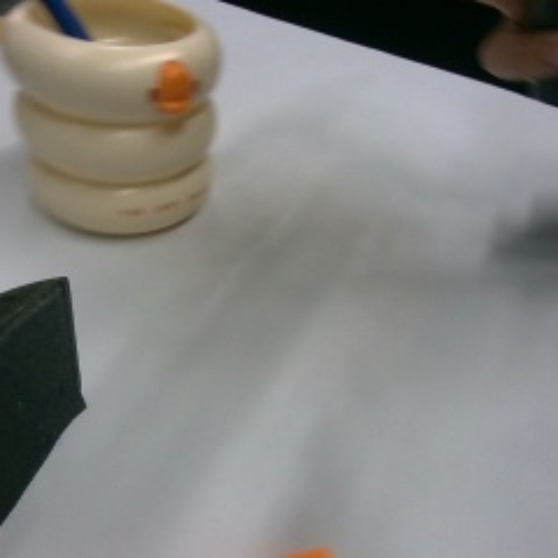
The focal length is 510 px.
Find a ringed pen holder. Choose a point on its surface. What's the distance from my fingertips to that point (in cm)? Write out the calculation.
Where the fingertips would meet: at (319, 313), depth ≈ 11.4 cm
Ringed pen holder: at (115, 110), depth ≈ 21.9 cm
Ahead = object depth - fingertip depth = 21.9 - 11.4 = 10.5 cm
Right of the fingertips ≈ -8.0 cm
Down from the fingertips ≈ -8.1 cm
Total distance = √(ahead² + right² + down²) = √(10.5² + (-8.0)² + (-8.1)²) = 15.5 cm
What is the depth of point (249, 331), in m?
0.24
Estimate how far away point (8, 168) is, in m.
0.30
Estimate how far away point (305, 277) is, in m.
0.27
